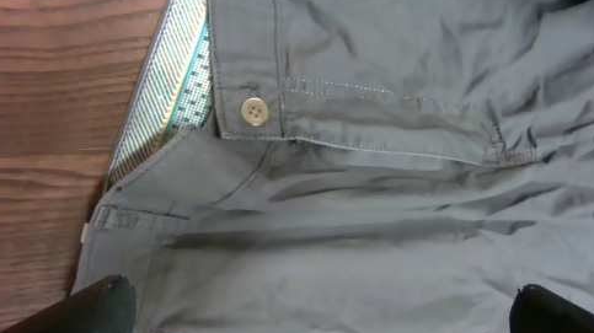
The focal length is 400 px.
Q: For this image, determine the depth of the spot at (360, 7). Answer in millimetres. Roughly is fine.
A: 236
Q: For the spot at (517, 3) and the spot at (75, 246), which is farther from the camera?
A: spot at (517, 3)
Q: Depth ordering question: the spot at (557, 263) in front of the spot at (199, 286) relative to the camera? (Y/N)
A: N
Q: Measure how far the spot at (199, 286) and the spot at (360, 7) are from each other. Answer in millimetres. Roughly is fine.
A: 191
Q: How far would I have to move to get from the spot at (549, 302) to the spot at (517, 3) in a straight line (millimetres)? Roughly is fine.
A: 250
